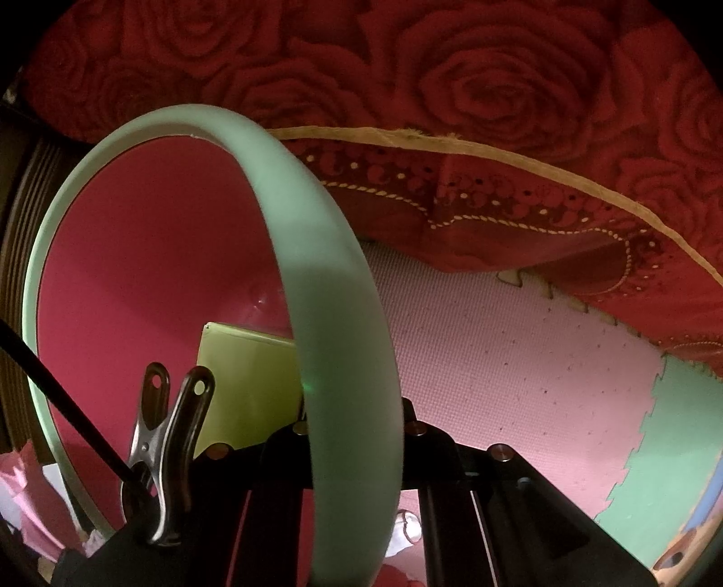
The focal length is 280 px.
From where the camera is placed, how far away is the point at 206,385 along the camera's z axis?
0.351 feet

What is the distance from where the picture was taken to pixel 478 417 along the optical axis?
26.9cm

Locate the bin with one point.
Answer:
(344, 343)

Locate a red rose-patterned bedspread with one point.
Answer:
(452, 90)

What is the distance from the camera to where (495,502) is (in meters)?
0.058
